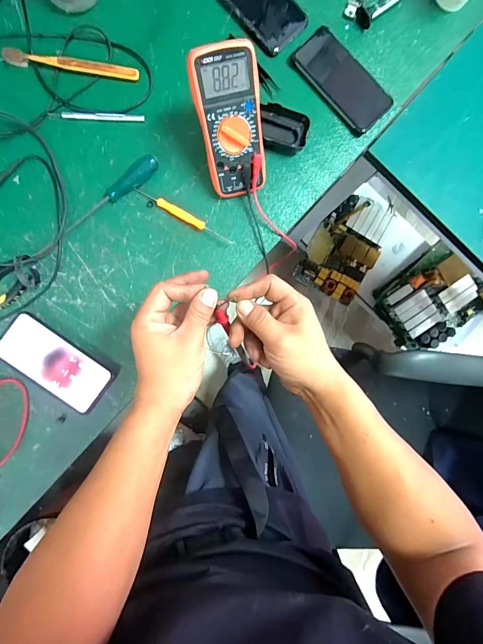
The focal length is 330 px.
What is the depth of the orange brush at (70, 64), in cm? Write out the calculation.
Edge pixels: (1, 55), (139, 77)
Physical size across the view ≈ 20.0 cm
Size in the image = sqrt((139 - 1)^2 + (77 - 55)^2) = 140 px
Distance from the camera = focal length * physical size / size in the image = 330 * 20.0 / 140 = 47.1 cm
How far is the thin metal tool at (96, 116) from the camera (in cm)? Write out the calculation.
Edge pixels: (49, 114), (144, 119)
Physical size across the view ≈ 14.0 cm
Size in the image = sqrt((144 - 49)^2 + (119 - 114)^2) = 95 px
Distance from the camera = focal length * physical size / size in the image = 330 * 14.0 / 95 = 48.6 cm
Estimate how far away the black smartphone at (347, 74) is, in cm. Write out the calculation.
Edge pixels: (304, 42), (376, 121)
Physical size across the view ≈ 16.4 cm
Size in the image = sqrt((376 - 304)^2 + (121 - 42)^2) = 107 px
Distance from the camera = focal length * physical size / size in the image = 330 * 16.4 / 107 = 50.6 cm
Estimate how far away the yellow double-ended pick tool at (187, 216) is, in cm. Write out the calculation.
Edge pixels: (138, 193), (225, 238)
Physical size across the view ≈ 14.5 cm
Size in the image = sqrt((225 - 138)^2 + (238 - 193)^2) = 98 px
Distance from the camera = focal length * physical size / size in the image = 330 * 14.5 / 98 = 48.8 cm
